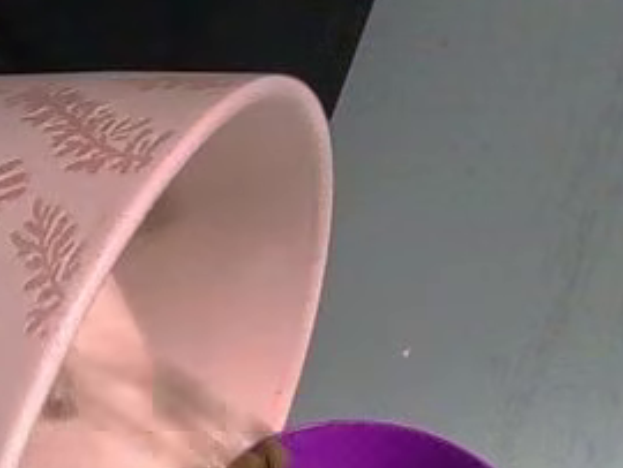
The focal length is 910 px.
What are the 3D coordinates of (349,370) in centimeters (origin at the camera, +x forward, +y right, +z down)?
(74.0, 3.1, 11.1)

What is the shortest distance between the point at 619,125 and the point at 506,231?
0.13 m

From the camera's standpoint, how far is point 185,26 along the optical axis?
0.29 metres

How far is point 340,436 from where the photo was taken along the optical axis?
15.9 centimetres

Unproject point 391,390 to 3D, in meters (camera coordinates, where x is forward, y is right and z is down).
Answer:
(0.730, 0.064, 0.126)

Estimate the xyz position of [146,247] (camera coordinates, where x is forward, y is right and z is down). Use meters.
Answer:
(0.216, -0.039, 0.003)

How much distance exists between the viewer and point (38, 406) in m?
0.10

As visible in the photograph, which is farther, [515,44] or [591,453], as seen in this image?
[515,44]

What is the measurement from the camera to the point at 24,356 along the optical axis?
10.3cm

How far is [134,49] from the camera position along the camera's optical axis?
25.9cm

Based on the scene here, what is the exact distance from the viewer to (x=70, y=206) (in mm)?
113

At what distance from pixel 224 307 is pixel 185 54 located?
107 mm

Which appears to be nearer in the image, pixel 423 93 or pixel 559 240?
pixel 559 240

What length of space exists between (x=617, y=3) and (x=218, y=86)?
70.8 cm

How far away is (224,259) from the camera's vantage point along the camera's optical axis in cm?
21.4

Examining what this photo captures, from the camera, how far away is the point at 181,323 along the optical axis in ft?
0.72

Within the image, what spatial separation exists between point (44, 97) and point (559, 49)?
0.69 m

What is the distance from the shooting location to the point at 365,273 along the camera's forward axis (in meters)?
0.76

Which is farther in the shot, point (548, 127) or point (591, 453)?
point (548, 127)

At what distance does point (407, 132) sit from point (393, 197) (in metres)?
0.06

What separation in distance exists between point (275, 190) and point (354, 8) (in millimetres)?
267
